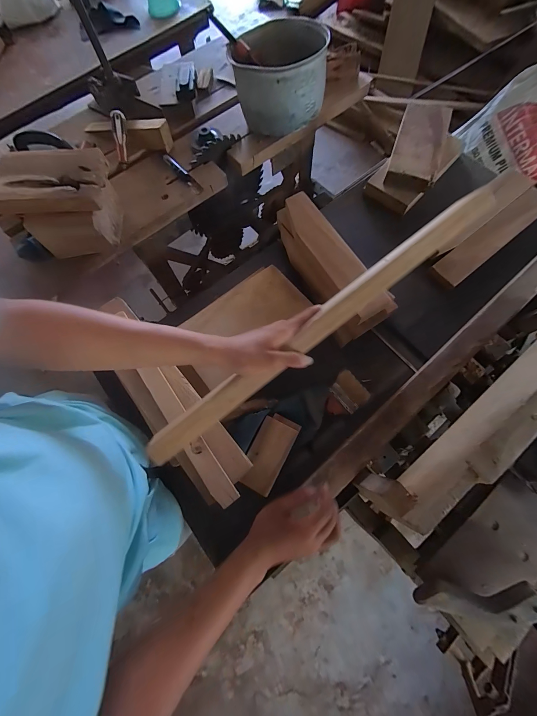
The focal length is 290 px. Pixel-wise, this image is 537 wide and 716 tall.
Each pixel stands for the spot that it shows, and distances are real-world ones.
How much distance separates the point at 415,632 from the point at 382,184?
161.9cm

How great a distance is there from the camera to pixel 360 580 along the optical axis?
121.6 centimetres

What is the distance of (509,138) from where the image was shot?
1.40 m

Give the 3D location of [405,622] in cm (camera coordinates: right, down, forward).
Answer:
(54.6, 105.5, 113.8)

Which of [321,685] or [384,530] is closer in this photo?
[384,530]

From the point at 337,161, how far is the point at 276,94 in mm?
1729

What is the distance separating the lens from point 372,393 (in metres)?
0.60

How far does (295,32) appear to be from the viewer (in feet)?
2.18

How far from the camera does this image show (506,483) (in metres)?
0.62

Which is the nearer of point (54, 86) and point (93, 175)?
point (93, 175)

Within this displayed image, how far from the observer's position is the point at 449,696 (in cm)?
104.2

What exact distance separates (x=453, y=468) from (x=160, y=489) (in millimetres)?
472

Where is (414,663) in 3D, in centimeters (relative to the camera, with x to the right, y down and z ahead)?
(56.3, 117.9, 109.9)

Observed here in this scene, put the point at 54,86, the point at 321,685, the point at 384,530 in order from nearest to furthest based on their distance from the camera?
the point at 384,530 → the point at 321,685 → the point at 54,86

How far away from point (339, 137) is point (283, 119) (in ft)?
5.86

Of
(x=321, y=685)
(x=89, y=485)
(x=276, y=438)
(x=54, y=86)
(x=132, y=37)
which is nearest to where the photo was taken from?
(x=89, y=485)

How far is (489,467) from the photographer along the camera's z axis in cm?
35.7

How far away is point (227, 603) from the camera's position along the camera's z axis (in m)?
0.35

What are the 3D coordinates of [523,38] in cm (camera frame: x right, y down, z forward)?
(149.4, -187.2, 166.9)

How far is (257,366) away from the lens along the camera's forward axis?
0.36 meters

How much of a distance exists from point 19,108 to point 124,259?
0.76m

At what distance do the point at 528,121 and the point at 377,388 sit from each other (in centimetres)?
169.1

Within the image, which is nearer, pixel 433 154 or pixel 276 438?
pixel 276 438
